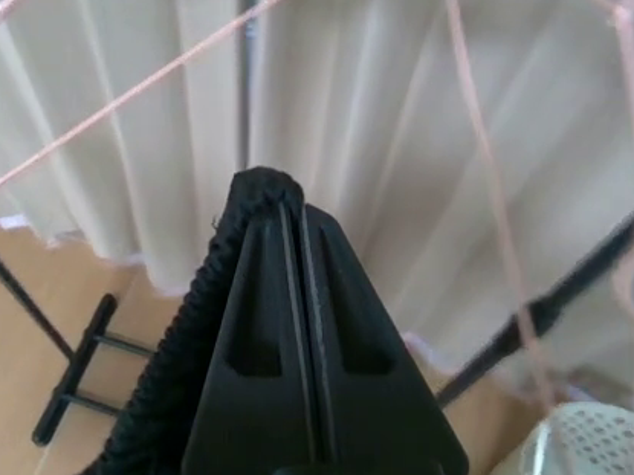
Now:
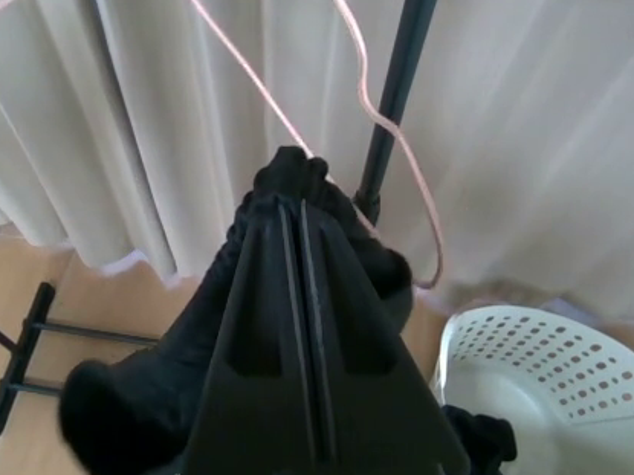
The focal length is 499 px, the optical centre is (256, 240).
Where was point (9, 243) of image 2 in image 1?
[76, 250]
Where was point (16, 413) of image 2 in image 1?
[64, 424]
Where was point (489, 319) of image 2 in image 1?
[579, 415]
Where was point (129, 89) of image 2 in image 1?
[255, 131]
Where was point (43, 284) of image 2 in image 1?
[107, 296]
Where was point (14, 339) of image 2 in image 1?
[73, 348]
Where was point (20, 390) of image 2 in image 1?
[72, 401]
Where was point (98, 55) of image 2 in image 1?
[234, 95]
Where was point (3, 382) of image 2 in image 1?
[57, 391]
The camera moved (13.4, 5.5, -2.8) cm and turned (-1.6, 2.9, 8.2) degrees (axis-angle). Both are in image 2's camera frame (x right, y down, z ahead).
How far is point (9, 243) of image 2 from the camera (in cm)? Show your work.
In image 1: (76, 250)
Lens distortion: small
Without the rotation = (76, 250) rotated by (1.6, -2.9, -8.2) degrees = (50, 264)
Disparity in x = 50 - 9 = 41 px
Pixels from centre = 50 - 256 = -206 px
Depth = (focal length × move right - pixels from centre × move ahead) / disparity = (499 × 13.4 - (-206) × (-2.8)) / 41 = (6686.6 - 576.8) / 41 = 6109.8 / 41 = 149.0 cm
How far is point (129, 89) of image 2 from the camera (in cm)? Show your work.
In image 1: (255, 131)
Lens distortion: small
Without the rotation = (255, 131) rotated by (1.6, -2.9, -8.2) degrees = (213, 119)
Disparity in x = 213 - 129 = 84 px
Pixels from centre = 213 - 256 = -43 px
Depth = (focal length × move right - pixels from centre × move ahead) / disparity = (499 × 13.4 - (-43) × (-2.8)) / 84 = (6686.6 - 120.4) / 84 = 6566.2 / 84 = 78.2 cm
